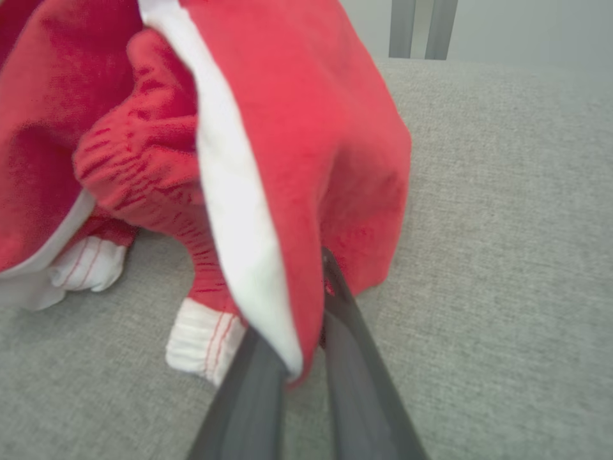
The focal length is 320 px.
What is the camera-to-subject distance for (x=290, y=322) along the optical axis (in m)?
0.06

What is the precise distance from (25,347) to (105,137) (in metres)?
0.10

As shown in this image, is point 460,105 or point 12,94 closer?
point 12,94

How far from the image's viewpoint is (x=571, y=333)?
0.331 ft

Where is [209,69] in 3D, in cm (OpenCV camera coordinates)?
(-2.1, -3.4, 6.6)

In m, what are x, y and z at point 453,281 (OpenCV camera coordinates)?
(0.053, 0.019, 0.116)

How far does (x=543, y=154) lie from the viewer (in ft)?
0.52

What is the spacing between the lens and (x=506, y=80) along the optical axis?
0.717 feet

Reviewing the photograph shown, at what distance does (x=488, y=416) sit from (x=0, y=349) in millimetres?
178

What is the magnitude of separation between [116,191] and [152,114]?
2.2 cm

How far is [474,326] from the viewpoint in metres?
0.10

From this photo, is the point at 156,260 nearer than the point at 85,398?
No

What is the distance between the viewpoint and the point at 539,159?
15.5 cm

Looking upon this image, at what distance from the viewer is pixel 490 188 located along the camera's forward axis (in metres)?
0.14

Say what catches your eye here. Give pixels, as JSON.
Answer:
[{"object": "cloth", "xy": [269, 159]}]

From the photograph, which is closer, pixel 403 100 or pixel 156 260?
pixel 156 260

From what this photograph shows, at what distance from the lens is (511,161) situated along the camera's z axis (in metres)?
0.15

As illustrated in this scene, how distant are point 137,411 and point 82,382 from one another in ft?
0.09
